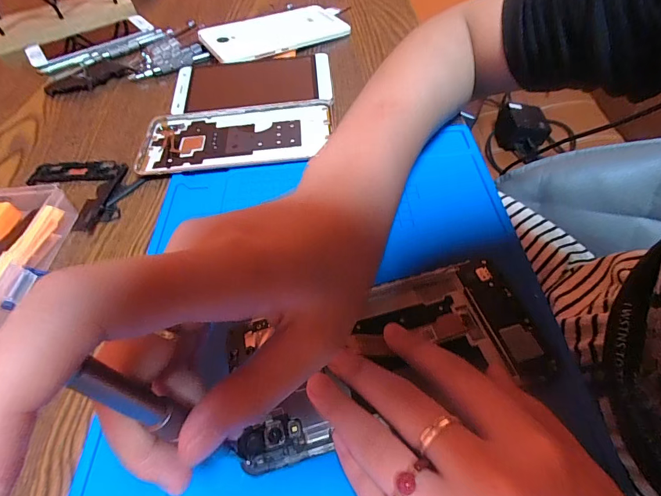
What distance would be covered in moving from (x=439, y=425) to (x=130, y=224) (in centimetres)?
23.4

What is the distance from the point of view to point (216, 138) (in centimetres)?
30.8

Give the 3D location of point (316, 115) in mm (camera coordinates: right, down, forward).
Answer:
(-12, -112, 316)

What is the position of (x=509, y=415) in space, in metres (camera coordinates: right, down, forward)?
(0.063, 0.059, 0.133)

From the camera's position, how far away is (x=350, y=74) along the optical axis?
36.4 cm

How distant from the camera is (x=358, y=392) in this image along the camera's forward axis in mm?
157

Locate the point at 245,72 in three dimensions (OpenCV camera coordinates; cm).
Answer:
(-8.2, -17.0, 36.3)

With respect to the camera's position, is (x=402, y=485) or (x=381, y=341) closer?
(x=402, y=485)

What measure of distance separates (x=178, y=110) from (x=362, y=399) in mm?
290

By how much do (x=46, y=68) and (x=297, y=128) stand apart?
0.311 metres

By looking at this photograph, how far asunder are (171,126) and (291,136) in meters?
0.108

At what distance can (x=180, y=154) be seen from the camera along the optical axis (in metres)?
0.297

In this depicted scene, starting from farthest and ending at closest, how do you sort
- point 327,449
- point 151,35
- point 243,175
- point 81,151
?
1. point 151,35
2. point 81,151
3. point 243,175
4. point 327,449

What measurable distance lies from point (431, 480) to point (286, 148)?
0.780ft

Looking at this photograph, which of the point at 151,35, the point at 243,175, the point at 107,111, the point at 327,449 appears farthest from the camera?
the point at 151,35

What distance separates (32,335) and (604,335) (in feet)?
1.393

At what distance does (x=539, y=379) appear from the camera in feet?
0.559

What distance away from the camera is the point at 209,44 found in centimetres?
38.4

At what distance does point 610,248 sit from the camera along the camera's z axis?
507 millimetres

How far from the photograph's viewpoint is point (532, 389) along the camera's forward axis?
16.8 centimetres

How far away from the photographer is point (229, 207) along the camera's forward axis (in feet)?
0.861

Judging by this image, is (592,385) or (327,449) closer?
(327,449)
